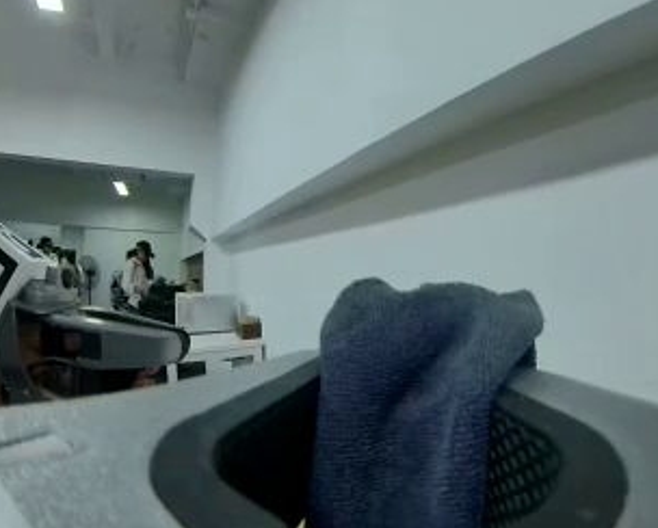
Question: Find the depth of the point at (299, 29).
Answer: 1181 mm

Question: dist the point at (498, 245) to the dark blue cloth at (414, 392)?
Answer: 606 mm

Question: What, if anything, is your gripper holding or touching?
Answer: No gripper fingers are clearly visible, so I can't tell whether my gripper is holding or touching anything.

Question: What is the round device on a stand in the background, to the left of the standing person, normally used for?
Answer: Blowing air to cool people

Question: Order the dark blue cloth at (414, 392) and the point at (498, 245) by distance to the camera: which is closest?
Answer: The dark blue cloth at (414, 392)

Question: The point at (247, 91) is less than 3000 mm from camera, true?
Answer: Yes

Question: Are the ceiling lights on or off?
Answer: On

